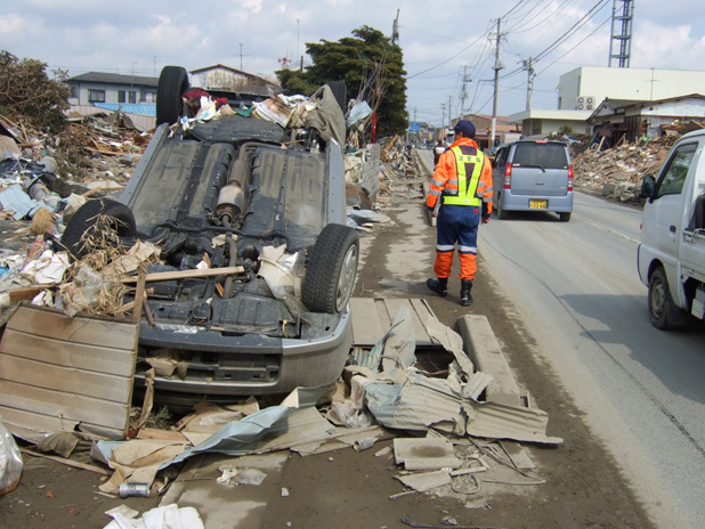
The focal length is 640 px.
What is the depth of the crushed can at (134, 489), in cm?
335.5
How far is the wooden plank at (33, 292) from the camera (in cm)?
392.4
